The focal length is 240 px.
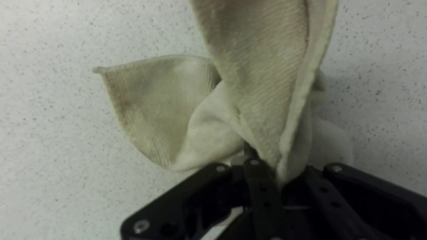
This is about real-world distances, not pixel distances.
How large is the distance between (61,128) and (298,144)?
20.8 centimetres

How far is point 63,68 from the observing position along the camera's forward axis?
212 millimetres

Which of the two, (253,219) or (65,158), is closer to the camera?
(253,219)

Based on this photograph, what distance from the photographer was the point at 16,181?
9.44 inches

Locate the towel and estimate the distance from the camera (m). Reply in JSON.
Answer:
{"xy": [259, 66], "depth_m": 0.136}

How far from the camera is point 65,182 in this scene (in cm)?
23.7

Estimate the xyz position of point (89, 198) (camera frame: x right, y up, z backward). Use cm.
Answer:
(-12.2, -7.6, -23.9)

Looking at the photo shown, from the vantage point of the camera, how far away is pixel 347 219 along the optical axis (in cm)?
7.9

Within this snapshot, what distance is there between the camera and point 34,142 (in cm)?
23.0

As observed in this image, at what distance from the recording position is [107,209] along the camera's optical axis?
0.241 meters

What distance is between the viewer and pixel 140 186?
0.234 m

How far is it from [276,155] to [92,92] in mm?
170

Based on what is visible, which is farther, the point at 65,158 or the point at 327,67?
the point at 65,158

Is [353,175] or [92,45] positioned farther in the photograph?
[92,45]

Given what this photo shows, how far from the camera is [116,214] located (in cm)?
24.2

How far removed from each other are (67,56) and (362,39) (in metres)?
0.240

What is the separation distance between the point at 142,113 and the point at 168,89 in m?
0.029

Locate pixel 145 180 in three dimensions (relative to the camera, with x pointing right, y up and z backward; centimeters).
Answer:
(-6.5, -5.8, -23.2)
